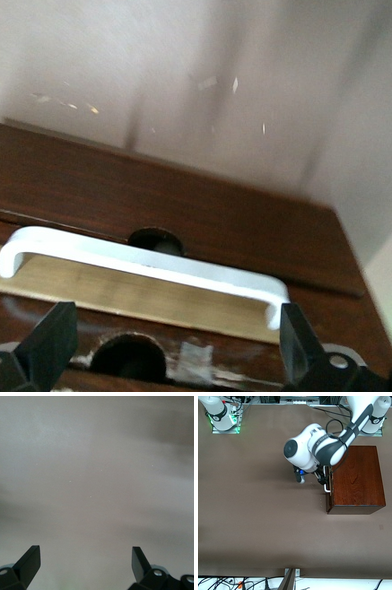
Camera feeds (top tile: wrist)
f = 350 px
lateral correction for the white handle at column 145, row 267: left
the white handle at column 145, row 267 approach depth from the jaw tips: 0.023 m
